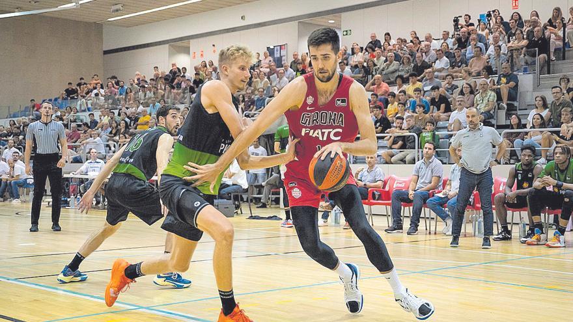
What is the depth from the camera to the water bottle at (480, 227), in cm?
1043.0
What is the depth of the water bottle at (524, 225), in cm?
958.6
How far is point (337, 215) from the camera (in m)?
12.195
